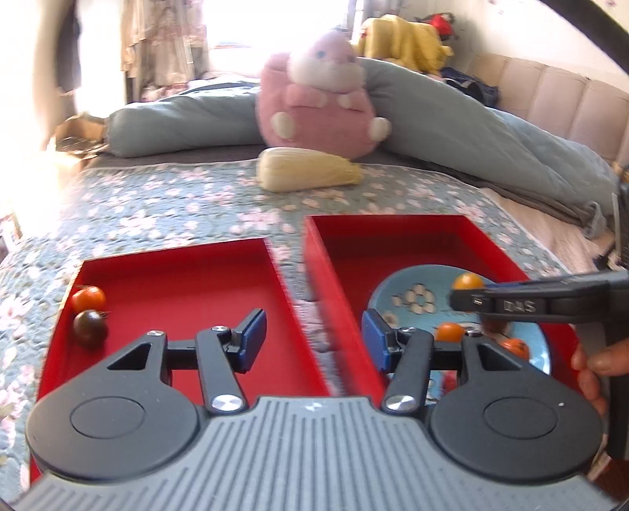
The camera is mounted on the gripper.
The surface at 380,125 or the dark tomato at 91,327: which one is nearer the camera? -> the dark tomato at 91,327
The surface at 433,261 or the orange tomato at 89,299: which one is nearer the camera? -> the orange tomato at 89,299
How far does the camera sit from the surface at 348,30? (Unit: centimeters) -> 187.4 centimeters
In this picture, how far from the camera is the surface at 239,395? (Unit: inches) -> 2.5 inches
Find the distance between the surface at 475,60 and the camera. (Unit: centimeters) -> 159.8 centimeters
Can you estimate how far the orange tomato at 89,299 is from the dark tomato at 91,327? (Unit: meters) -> 0.040 meters
